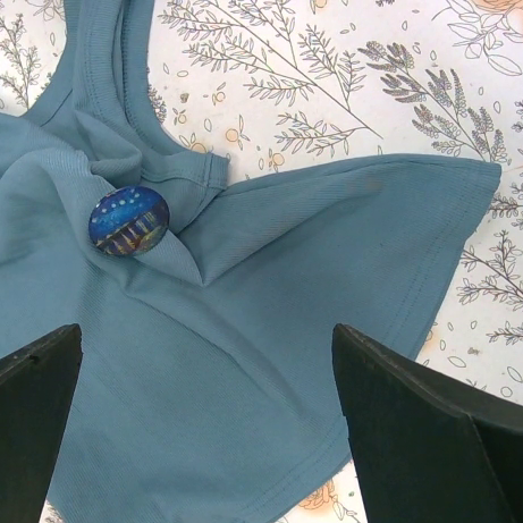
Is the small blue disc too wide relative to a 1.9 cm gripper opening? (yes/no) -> yes
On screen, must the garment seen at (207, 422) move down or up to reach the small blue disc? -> up
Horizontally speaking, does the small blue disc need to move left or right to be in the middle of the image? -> right
